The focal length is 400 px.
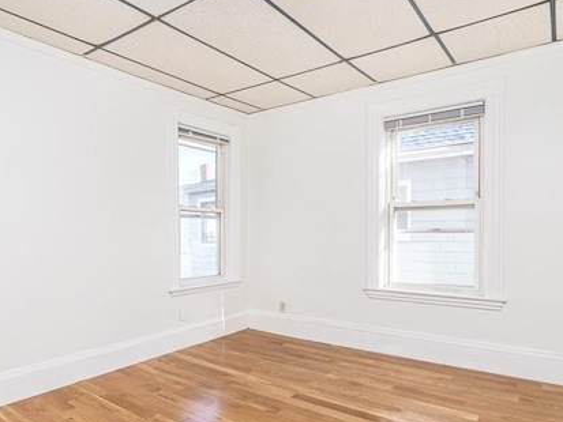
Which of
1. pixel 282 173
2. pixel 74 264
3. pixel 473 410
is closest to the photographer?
pixel 473 410

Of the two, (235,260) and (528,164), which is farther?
(235,260)

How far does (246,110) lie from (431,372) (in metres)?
3.23

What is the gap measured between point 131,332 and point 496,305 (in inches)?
119

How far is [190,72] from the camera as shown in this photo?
340cm

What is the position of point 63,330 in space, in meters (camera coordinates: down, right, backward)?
(0.90, -1.64, -2.89)

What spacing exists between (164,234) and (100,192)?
2.32ft

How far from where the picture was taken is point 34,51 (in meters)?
2.82

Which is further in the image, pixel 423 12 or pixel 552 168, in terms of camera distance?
pixel 552 168

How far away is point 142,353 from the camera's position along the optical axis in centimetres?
338

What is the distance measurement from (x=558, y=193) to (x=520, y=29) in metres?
1.20

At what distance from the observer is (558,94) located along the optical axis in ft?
9.87

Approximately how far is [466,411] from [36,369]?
2.92m

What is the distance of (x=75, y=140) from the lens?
3.03 m

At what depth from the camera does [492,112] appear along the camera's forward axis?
324 centimetres

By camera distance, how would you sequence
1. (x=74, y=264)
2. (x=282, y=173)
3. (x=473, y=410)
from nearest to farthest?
(x=473, y=410) < (x=74, y=264) < (x=282, y=173)

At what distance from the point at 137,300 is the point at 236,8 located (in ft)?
7.99

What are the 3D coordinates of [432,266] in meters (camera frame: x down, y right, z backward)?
(0.50, 1.36, -3.59)

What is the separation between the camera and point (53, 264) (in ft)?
9.39

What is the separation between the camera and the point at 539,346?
2.99 meters

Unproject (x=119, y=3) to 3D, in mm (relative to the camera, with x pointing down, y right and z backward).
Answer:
(-1218, -958, -2364)

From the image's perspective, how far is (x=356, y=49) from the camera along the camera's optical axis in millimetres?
3043

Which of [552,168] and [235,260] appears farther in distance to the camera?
[235,260]
